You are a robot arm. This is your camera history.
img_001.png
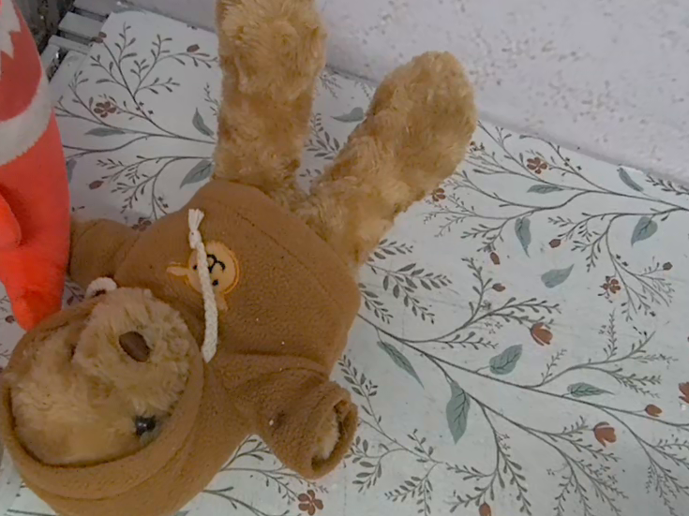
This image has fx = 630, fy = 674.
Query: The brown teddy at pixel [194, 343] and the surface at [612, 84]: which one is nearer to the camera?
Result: brown teddy at pixel [194, 343]
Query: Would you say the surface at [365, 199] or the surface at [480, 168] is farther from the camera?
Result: surface at [480, 168]
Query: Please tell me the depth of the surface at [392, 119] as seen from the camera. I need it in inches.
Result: 14.2
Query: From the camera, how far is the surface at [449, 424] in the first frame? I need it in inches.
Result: 15.3
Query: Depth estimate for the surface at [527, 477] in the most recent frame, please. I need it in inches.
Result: 14.9
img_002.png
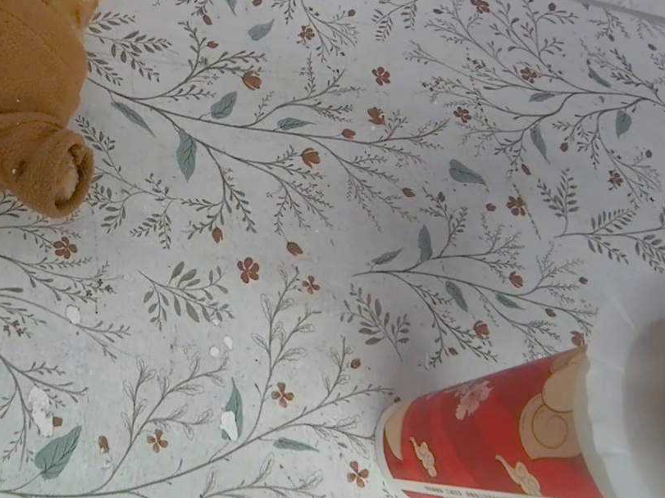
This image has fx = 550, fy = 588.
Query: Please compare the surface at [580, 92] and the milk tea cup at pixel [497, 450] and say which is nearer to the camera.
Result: milk tea cup at pixel [497, 450]
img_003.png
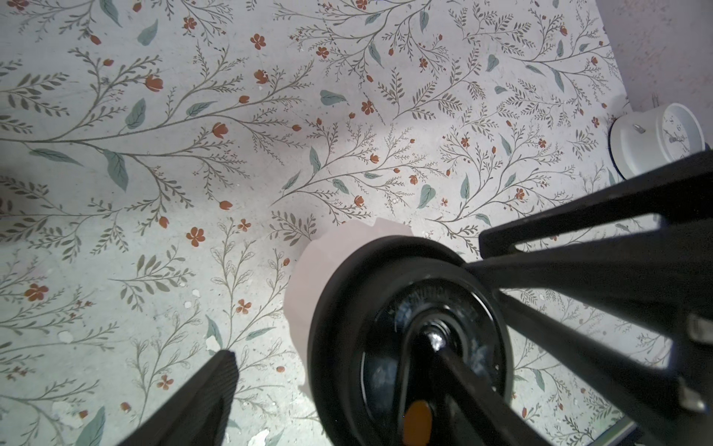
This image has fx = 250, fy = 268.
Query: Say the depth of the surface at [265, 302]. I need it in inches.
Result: 9.7
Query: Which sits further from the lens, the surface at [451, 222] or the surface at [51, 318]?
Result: surface at [451, 222]
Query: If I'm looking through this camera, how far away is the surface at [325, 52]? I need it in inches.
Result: 11.2
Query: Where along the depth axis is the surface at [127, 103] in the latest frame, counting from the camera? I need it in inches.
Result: 9.2
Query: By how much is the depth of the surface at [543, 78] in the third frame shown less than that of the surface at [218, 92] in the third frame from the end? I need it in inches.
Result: 5.9
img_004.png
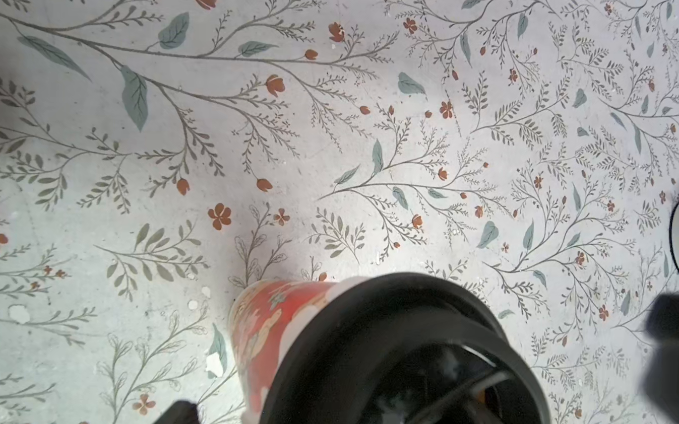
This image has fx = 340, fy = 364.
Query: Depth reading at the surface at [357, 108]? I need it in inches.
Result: 10.9
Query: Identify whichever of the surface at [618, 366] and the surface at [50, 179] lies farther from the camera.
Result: surface at [618, 366]
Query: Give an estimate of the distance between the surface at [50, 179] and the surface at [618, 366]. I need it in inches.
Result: 21.9
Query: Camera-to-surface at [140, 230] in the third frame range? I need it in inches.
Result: 9.0
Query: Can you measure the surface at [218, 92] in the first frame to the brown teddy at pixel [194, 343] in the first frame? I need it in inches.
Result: 10.6
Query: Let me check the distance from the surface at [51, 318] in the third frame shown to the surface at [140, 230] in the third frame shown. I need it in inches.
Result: 3.7
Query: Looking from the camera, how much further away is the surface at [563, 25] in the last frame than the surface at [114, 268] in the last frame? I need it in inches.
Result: 7.0
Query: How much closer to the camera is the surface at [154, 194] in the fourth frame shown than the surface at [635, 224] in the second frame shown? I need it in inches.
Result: 12.8
